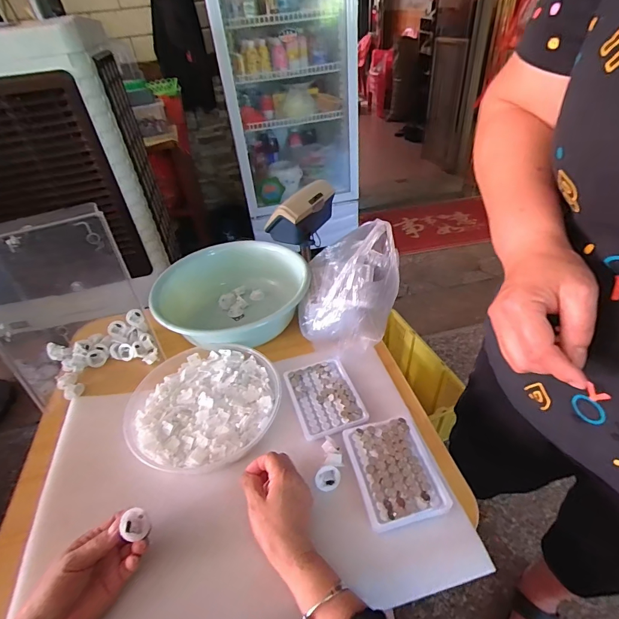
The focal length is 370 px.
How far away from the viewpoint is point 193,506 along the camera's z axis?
47.6 cm

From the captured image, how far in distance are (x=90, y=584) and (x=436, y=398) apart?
44.77 inches

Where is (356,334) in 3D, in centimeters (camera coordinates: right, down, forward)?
(7.4, 3.9, 58.7)

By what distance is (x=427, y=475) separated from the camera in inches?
18.31

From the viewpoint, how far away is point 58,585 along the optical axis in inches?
14.64

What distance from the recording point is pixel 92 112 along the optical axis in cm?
102.3

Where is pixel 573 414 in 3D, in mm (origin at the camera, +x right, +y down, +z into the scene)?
(257, 102, 362)

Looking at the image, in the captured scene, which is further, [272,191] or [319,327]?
[272,191]

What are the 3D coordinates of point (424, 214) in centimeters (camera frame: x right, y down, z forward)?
(78.9, -65.4, 254.9)

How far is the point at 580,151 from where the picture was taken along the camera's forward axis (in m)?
0.288

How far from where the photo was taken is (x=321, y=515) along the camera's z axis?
18.37 inches

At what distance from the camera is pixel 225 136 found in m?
2.129

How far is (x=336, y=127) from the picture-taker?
6.079ft

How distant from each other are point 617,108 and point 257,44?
1.722 m

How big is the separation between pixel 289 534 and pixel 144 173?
1.252m

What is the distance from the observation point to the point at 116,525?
41.2cm

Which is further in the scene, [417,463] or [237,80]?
[237,80]

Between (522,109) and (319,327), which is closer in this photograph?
(522,109)

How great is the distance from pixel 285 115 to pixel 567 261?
1.666 meters

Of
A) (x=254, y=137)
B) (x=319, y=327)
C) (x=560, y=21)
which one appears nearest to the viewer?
(x=560, y=21)

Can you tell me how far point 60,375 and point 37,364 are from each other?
4.3cm

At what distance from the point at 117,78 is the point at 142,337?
3.057ft

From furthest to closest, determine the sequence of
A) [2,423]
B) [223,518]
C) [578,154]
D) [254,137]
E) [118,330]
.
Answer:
[254,137] → [2,423] → [118,330] → [223,518] → [578,154]
